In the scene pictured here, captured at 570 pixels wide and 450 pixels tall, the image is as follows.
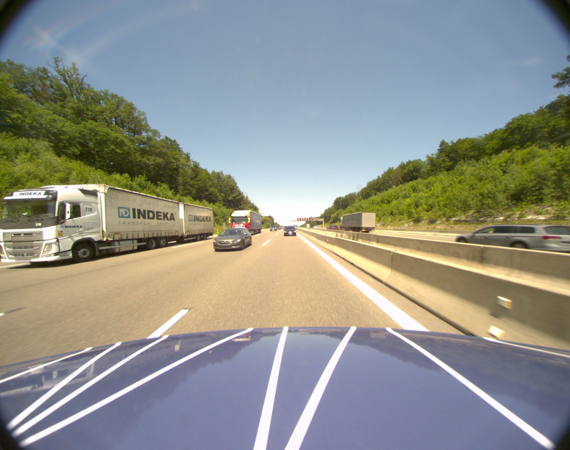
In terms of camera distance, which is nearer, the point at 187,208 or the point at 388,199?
the point at 187,208

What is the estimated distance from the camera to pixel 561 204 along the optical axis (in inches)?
900

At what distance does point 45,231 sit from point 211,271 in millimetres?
8002

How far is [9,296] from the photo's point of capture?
536 cm

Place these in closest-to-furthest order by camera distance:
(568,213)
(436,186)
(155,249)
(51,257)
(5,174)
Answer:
1. (51,257)
2. (155,249)
3. (5,174)
4. (568,213)
5. (436,186)

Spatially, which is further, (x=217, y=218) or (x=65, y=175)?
(x=217, y=218)

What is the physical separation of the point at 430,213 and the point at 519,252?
144 ft

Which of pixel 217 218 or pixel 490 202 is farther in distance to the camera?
pixel 217 218

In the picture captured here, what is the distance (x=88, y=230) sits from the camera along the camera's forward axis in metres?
10.0

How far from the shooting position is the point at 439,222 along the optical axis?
132ft

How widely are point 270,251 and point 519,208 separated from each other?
37782 millimetres

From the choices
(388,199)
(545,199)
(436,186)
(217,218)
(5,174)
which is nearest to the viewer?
(5,174)

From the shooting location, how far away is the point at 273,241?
66.7ft

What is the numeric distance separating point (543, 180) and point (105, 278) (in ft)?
153

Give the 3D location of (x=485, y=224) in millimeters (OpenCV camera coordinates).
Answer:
(29096, -335, 29280)

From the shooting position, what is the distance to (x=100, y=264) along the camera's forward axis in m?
9.87

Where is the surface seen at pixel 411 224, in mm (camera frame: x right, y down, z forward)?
(30964, -736, 49378)

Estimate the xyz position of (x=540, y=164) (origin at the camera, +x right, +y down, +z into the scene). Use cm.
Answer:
(3558, -876, 2799)

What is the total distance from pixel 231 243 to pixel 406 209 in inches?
2391

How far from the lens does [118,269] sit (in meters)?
8.59

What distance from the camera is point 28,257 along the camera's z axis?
8.72 metres

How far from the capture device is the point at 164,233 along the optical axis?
16.1 meters

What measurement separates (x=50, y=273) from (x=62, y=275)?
1.11 meters
